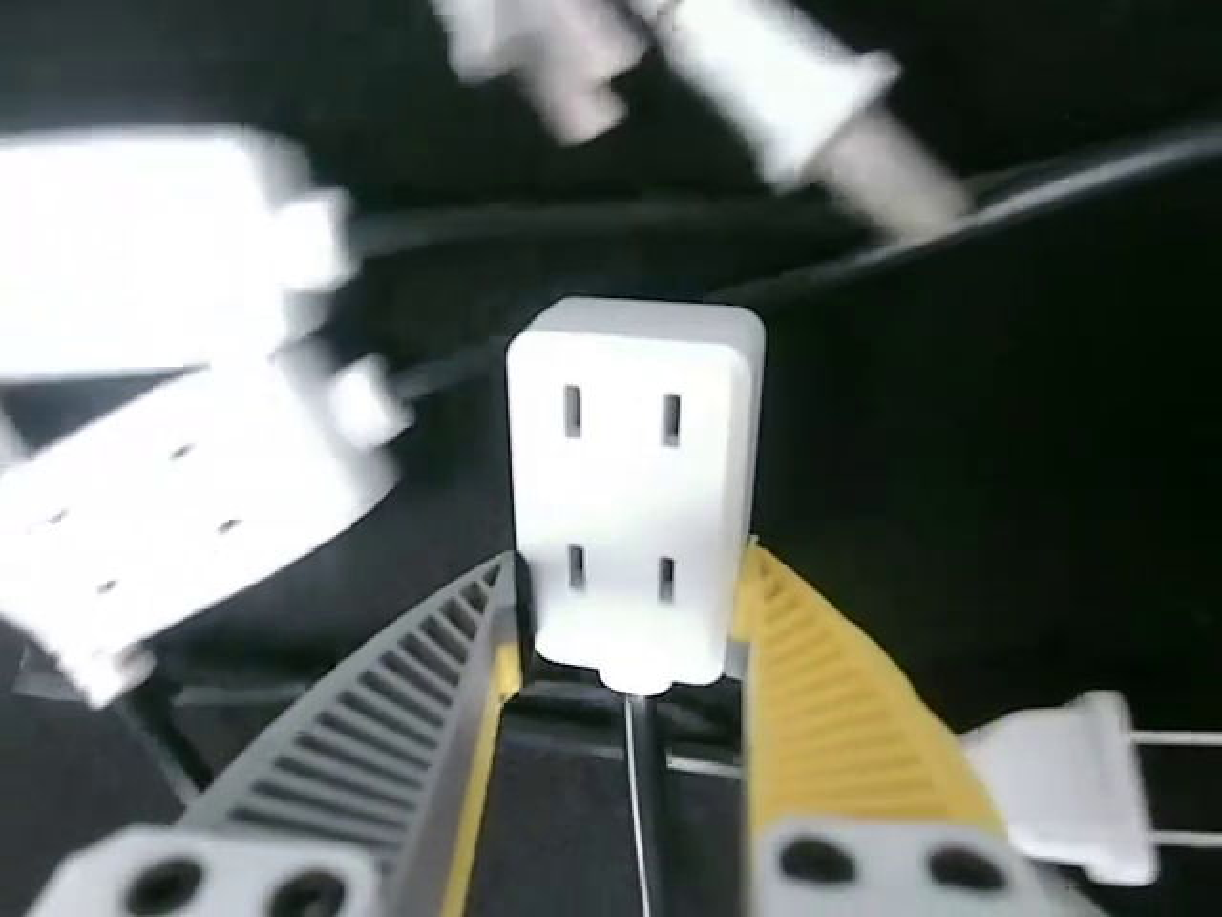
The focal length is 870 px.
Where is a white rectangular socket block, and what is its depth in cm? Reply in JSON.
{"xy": [634, 396], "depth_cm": 10.3}
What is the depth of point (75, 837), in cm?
16.5
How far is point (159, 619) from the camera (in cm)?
12.8
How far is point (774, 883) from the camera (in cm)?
6.8
